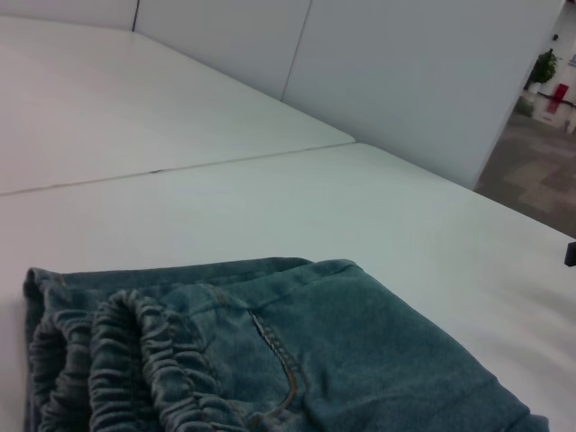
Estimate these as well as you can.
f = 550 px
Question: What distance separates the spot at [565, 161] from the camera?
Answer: Its depth is about 500 centimeters.

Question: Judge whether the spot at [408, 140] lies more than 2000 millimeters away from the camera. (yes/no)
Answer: no

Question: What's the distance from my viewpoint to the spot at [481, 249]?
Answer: Approximately 63 centimeters.

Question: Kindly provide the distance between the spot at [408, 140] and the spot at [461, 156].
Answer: About 9 centimeters, straight-line.

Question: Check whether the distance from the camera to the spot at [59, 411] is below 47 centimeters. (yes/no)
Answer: yes

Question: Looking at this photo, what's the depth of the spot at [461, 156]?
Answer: Depth: 89 centimeters.

